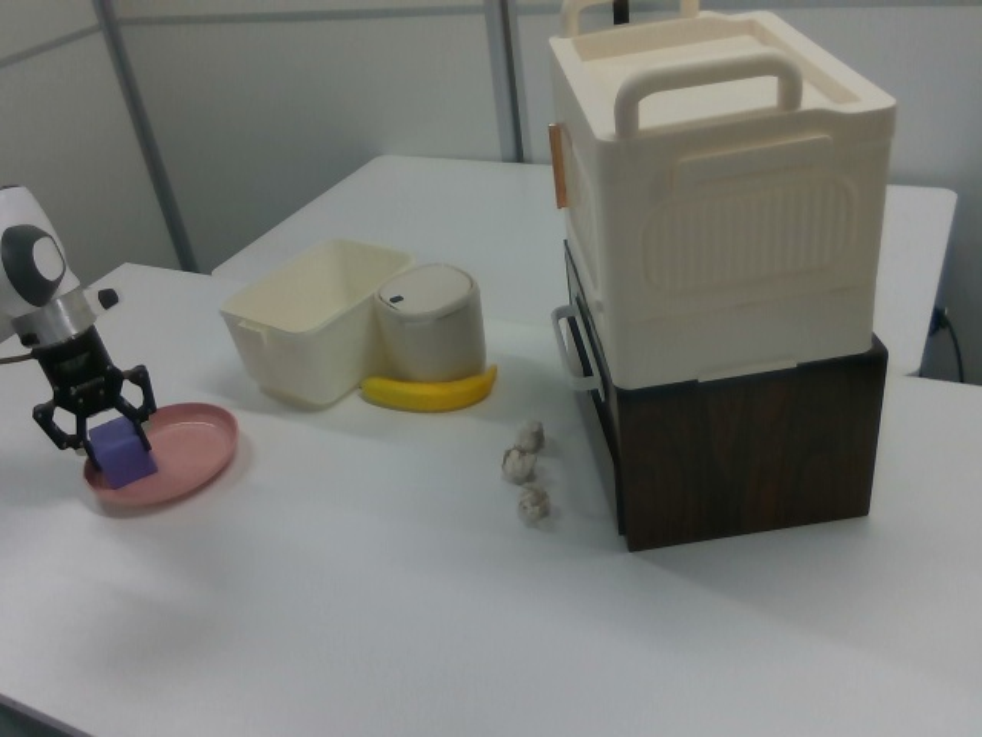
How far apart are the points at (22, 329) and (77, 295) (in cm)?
7.1
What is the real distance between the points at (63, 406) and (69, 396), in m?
0.014
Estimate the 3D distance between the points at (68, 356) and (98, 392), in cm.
6.2
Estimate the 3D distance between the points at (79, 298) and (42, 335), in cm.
5.9
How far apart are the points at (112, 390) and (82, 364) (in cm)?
5.9
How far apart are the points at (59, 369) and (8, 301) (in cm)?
14.6
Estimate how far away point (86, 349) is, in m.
1.110
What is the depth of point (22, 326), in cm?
107.6
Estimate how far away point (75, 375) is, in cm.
110.7
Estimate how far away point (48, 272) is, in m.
1.003
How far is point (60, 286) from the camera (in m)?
1.077
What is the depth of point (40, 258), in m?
0.995
